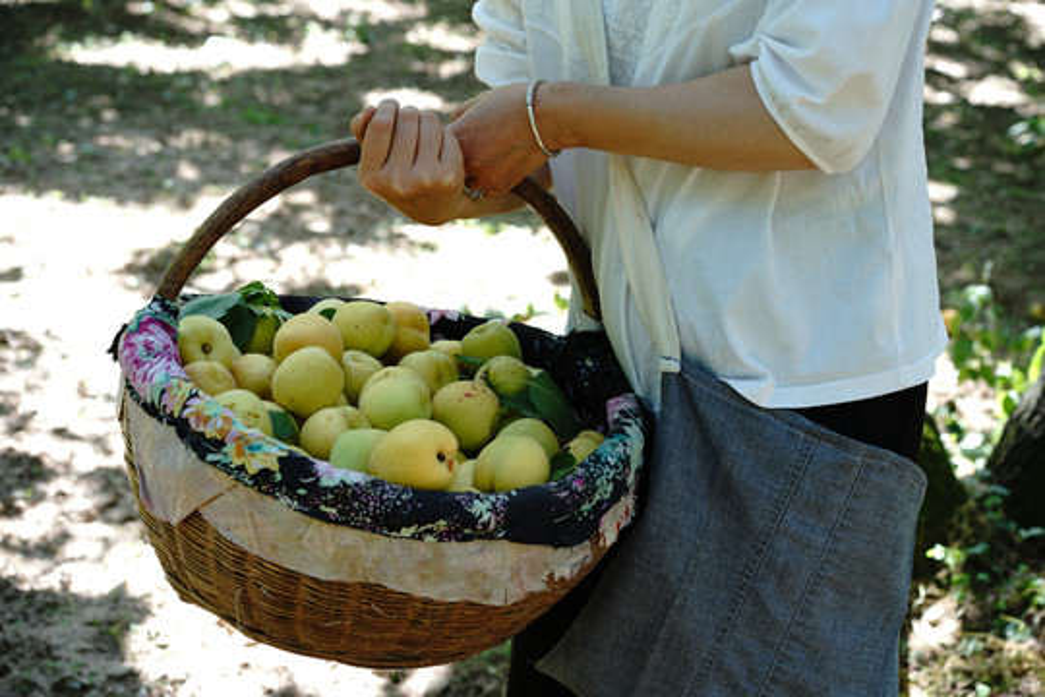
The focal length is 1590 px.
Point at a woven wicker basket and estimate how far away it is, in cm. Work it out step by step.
Pixel: (358, 597)
Opposite edges: (157, 295), (490, 647)
Span in the image = sqrt((490 - 157)^2 + (647 - 295)^2) = 485 px
True span ≈ 39.1 cm
Distance = focal length * true span / span in the image = 1590 * 39.1 / 485 = 128.2 cm
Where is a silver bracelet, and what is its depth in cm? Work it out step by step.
Pixel: (533, 117)
Opposite edges: (531, 84), (548, 157)
Span in the image = sqrt((548 - 531)^2 + (157 - 84)^2) = 75 px
True span ≈ 6.2 cm
Distance = focal length * true span / span in the image = 1590 * 6.2 / 75 = 131.4 cm
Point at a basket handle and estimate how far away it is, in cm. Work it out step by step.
Pixel: (339, 161)
Opposite edges: (215, 212), (579, 235)
Span in the image = sqrt((579 - 215)^2 + (235 - 212)^2) = 365 px
True span ≈ 31.4 cm
Distance = focal length * true span / span in the image = 1590 * 31.4 / 365 = 136.8 cm
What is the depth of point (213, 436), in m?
1.226
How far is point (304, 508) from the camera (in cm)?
120.7
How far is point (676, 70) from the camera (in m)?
1.312
